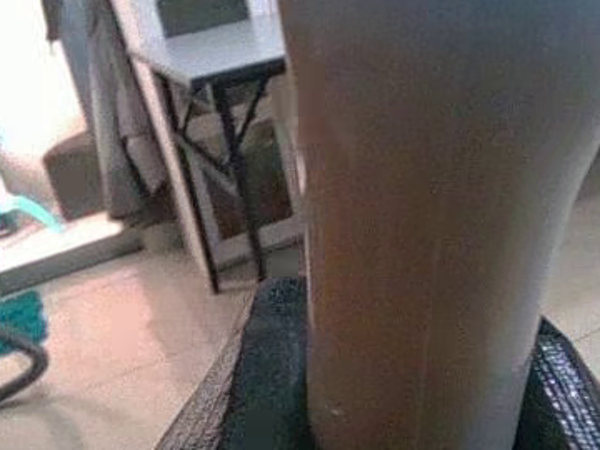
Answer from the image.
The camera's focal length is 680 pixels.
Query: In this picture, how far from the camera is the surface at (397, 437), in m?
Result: 0.061 metres
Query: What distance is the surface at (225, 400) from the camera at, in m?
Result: 0.063 metres
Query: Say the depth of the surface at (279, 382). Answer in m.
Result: 0.064 metres
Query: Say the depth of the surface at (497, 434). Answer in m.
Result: 0.060 metres
